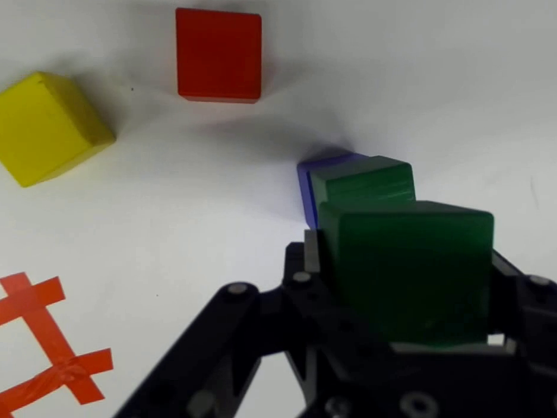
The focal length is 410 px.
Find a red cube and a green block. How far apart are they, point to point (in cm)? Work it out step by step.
Red cube: pixel (218, 34), depth ~ 24.1 cm
Green block: pixel (408, 247), depth ~ 13.1 cm
Gap across the image ~ 14.3 cm
Depth gap = 24.1 - 13.1 = 11.0 cm
Straight-line distance = sqrt(gap across the image**2 + depth gap**2) = sqrt(14.3**2 + 11.0**2) = 18.0 cm
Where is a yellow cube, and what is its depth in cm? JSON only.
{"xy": [41, 129], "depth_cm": 23.4}
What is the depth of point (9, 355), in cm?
30.5
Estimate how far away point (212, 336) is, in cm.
9.8
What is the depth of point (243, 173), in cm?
30.9
